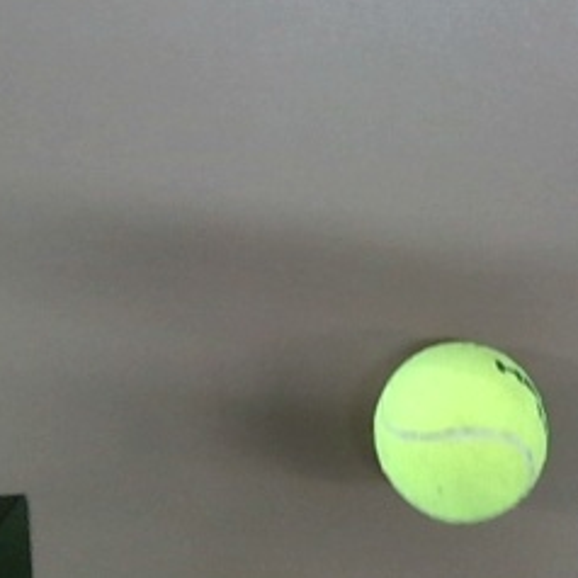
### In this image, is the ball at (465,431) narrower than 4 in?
yes

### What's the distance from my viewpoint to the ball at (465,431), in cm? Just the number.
34.0

